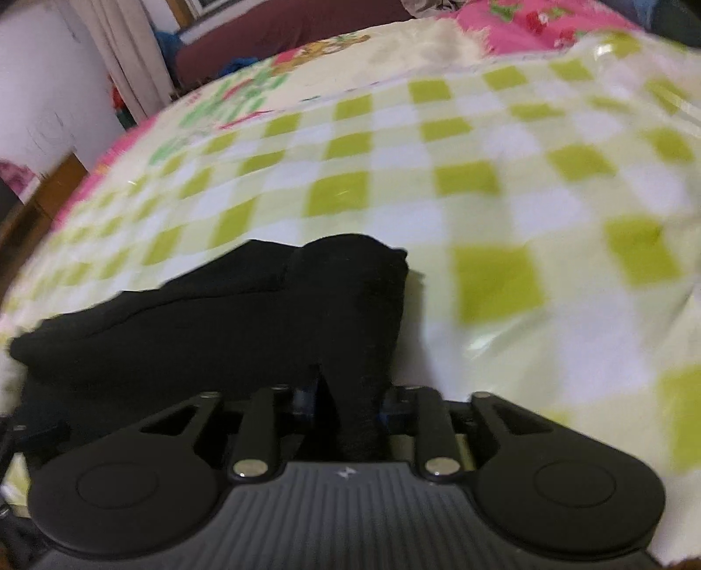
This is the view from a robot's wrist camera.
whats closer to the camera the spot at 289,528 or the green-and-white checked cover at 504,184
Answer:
Pretty sure it's the spot at 289,528.
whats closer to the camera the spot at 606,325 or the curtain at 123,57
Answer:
Pretty sure it's the spot at 606,325.
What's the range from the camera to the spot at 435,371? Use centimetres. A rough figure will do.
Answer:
Roughly 16 centimetres from the viewpoint.
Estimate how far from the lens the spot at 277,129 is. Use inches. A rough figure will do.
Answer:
Around 17 inches.
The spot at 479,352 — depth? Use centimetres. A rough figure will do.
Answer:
Looks like 16 centimetres.
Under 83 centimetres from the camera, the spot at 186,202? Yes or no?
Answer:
Yes.
